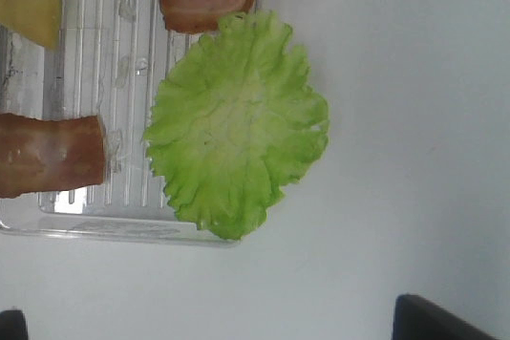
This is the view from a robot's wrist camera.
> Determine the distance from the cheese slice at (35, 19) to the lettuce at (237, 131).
0.129 m
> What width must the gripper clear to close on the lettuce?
0.113 m
